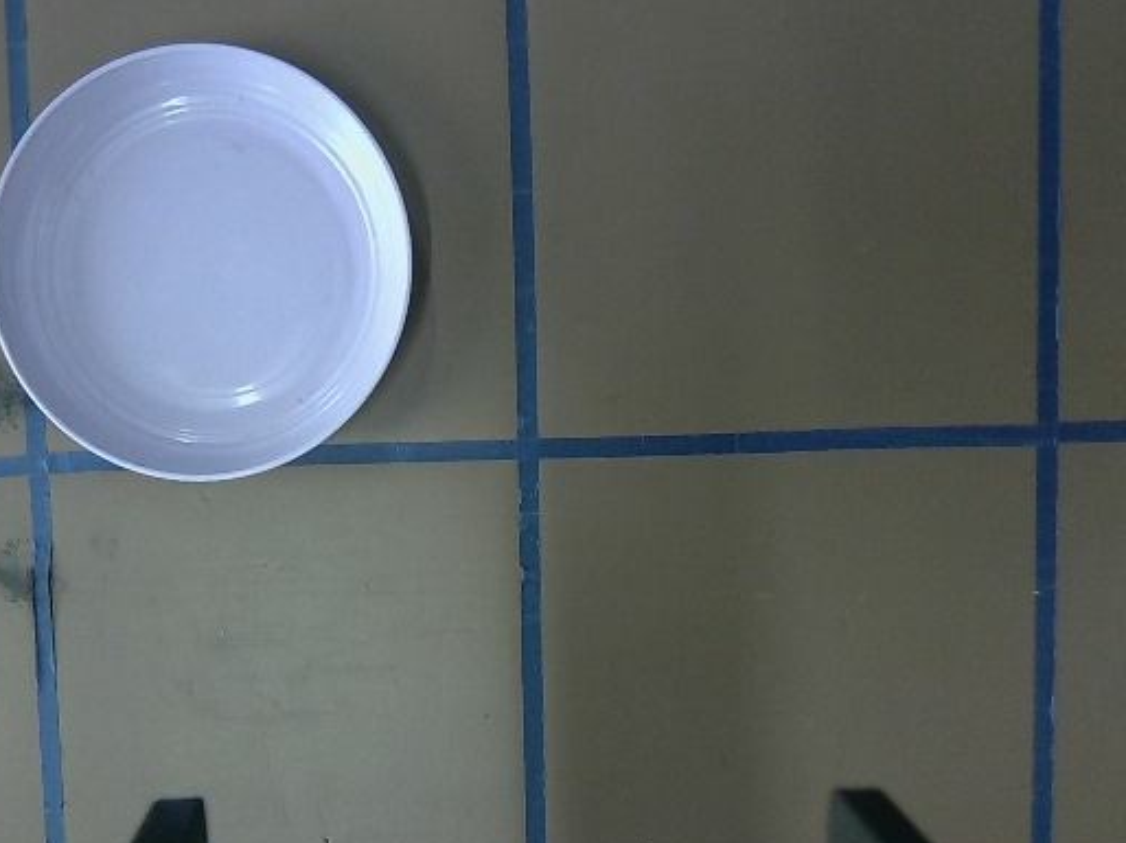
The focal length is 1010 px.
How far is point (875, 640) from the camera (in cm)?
48.0
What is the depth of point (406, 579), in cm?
49.1
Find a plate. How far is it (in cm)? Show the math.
Position in the image: (198, 257)
Edges: (199, 44), (199, 480)
Apparent span = 480 - 44 = 436 px
Real span ≈ 19.9 cm
Distance = focal length · real span / apparent span = 1010 · 19.9 / 436 = 46.1 cm
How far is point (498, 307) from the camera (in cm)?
48.1
